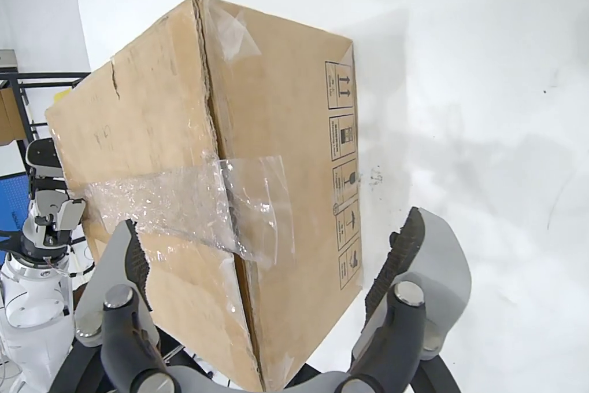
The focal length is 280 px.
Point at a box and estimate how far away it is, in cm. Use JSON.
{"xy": [215, 132], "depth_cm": 13.6}
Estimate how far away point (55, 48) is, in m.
2.34
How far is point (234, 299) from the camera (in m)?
0.17
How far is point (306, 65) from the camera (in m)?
0.18
